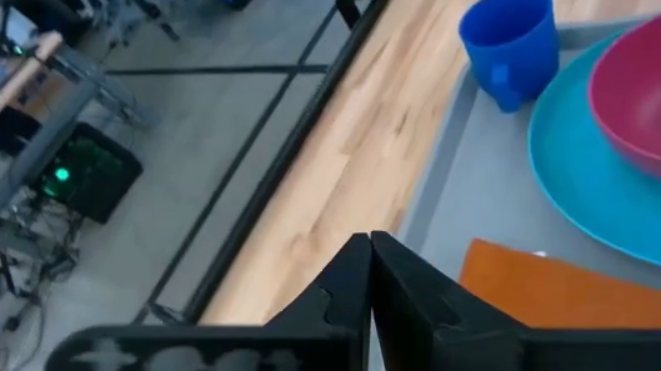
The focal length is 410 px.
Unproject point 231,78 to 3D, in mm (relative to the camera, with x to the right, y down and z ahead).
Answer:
(-701, -763, 2869)

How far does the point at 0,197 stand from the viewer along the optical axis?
2452mm

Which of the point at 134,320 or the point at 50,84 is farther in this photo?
the point at 50,84

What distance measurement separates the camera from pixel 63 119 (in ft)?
8.497

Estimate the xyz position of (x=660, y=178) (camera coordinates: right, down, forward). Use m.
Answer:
(0.237, -0.005, 0.285)

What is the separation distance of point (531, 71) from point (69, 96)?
3.051 m

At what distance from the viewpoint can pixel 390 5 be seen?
67.2 centimetres

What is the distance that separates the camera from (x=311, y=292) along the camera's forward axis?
71mm

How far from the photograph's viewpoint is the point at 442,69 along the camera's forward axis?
1.738 feet

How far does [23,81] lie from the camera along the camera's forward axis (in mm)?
2475

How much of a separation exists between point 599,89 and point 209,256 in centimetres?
189.3

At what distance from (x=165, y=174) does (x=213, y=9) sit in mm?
1966

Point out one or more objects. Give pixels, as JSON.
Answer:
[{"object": "blue plastic cup", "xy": [510, 29]}]

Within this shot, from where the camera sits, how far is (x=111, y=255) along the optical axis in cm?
246.0

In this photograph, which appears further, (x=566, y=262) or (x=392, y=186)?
(x=392, y=186)

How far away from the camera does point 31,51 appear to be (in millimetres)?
2512

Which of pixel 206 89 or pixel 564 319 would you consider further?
pixel 206 89

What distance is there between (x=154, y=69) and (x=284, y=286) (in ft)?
12.727
